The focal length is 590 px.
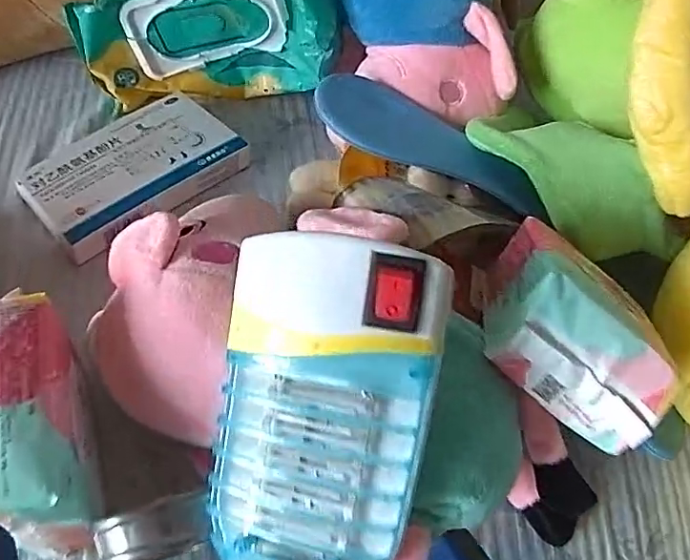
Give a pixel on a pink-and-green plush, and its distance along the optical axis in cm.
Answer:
(165, 320), 20.3 cm

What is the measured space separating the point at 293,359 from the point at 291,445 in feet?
0.084

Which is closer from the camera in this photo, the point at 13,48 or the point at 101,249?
the point at 101,249

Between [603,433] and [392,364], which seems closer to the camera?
[392,364]

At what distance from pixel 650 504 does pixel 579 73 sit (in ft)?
0.769

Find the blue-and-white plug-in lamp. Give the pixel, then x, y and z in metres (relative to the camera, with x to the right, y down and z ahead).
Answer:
(323,425), at (-0.006, 0.041, 0.165)

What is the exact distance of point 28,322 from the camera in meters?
0.187

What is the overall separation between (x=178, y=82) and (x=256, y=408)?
0.260m

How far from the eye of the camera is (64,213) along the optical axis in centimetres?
28.6

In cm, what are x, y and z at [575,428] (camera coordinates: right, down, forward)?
(8.9, 5.2, 20.5)

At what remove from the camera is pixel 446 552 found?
0.105 m

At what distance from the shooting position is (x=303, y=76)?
35.4 cm

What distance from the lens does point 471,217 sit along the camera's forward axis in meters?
0.252

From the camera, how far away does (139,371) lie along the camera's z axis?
0.203 metres

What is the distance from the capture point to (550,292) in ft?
0.631

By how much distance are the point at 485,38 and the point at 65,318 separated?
0.901 ft

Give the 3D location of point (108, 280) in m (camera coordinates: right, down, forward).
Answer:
(-0.120, -0.001, 0.284)

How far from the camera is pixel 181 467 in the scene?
0.238 meters

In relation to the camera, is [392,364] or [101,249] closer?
[392,364]
